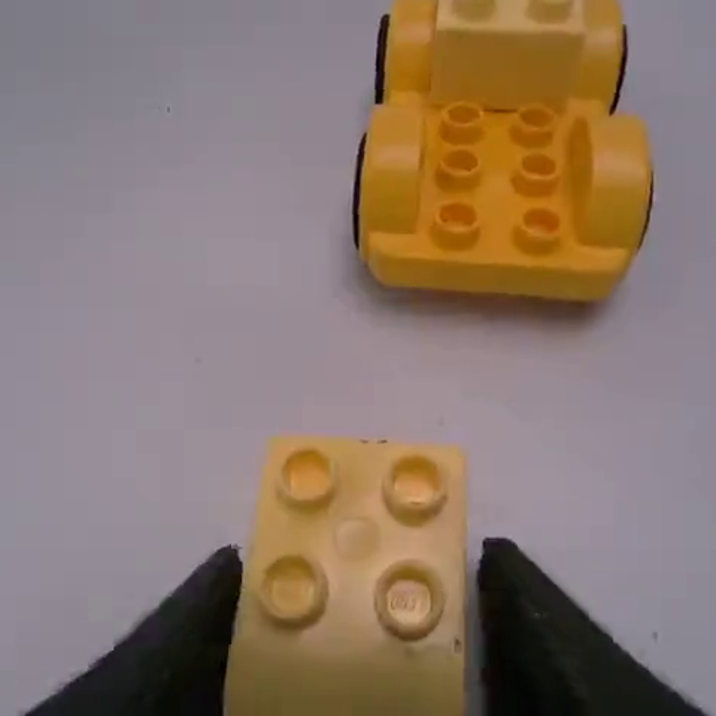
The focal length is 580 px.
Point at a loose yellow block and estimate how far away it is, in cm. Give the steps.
Pixel: (360, 537)
Endpoints: (243, 575), (467, 575)
Size in the image = 467 - 243 = 224 px
Physical size ≈ 3.0 cm
Distance = focal length · physical size / size in the image = 580 · 3.0 / 224 = 7.8 cm
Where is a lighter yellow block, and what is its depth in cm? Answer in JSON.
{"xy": [509, 55], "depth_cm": 12.5}
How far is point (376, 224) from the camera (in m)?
0.12
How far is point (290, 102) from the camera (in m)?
0.17
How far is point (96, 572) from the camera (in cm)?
10.4
